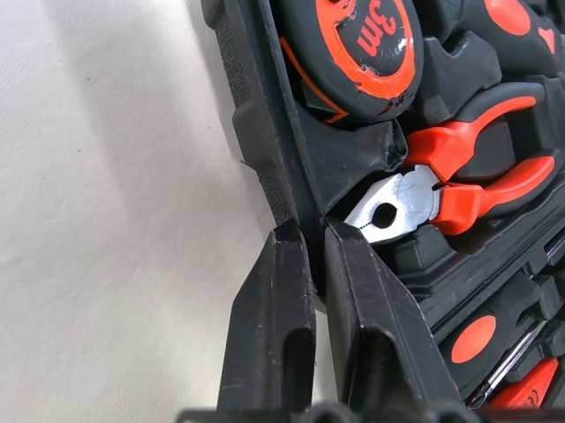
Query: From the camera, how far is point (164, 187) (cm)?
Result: It's about 10.7 cm away.
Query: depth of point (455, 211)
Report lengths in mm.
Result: The camera is 116 mm from point (455, 211).
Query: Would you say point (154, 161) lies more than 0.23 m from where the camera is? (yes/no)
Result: no
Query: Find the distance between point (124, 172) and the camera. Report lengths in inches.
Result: Its depth is about 4.0 in.
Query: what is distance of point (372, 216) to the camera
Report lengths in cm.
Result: Approximately 10.6 cm.
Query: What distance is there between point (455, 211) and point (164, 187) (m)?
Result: Looks like 0.095 m.
